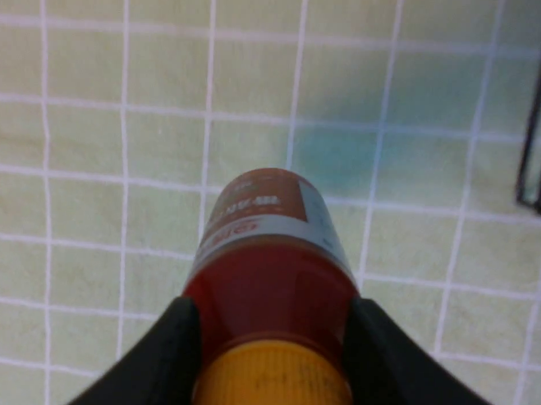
* **camera range to pixel (450,388) (centimetres):** 8
* **Euclidean pixel (382,181)–pixel (246,99) (centimetres):** 9
* **depth at pixel (426,333) (centimetres):** 30
